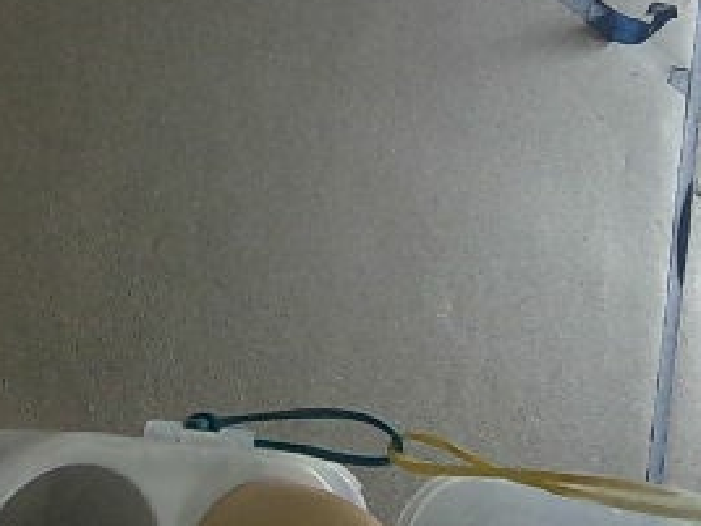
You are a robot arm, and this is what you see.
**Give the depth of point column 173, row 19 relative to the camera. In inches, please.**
approx. 10.7in

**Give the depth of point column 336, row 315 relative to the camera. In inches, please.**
approx. 12.3in

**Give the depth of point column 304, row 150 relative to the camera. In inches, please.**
approx. 12.0in

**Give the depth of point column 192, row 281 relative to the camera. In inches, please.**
approx. 10.9in

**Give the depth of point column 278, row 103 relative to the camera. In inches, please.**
approx. 11.7in

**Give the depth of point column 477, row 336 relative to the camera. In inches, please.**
approx. 14.0in

